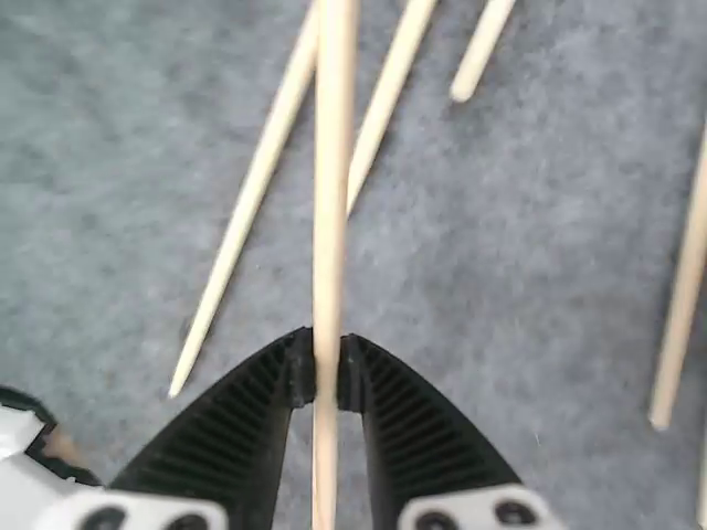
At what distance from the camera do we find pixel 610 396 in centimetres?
17.9

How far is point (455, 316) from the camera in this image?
0.551 feet

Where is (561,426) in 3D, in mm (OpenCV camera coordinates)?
(75, 61, 190)

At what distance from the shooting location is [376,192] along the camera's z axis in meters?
0.147

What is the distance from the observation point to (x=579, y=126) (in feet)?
0.426

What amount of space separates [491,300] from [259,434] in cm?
9.4

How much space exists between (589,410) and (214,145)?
0.159m

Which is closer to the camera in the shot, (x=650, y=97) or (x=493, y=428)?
(x=650, y=97)

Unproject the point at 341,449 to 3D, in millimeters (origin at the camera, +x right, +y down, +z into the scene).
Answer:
(-10, 78, 212)

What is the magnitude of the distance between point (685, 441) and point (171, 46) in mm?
217

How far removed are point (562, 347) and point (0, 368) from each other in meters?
0.225

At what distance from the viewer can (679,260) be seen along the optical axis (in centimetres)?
14.7

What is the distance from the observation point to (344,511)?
0.233 metres

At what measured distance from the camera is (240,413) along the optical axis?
9.9cm

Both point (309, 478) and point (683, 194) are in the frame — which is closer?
point (683, 194)

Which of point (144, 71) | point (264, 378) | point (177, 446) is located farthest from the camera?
point (144, 71)

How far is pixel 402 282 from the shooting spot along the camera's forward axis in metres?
0.163
